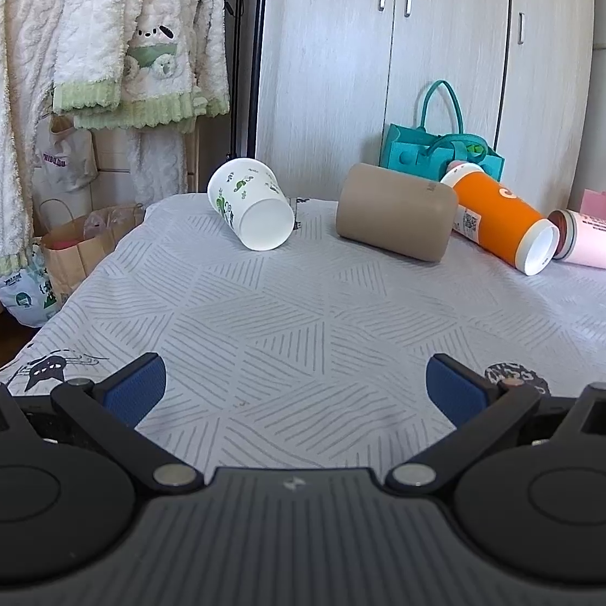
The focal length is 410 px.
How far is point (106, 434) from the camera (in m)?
0.070
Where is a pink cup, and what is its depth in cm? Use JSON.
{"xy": [593, 239], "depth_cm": 38.9}
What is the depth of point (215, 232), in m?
0.398
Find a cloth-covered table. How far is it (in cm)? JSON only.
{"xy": [287, 318], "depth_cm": 27.6}
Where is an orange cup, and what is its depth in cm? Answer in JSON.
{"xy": [500, 220], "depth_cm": 38.5}
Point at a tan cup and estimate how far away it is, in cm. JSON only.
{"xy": [396, 212], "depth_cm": 35.9}
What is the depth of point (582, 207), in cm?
96.4
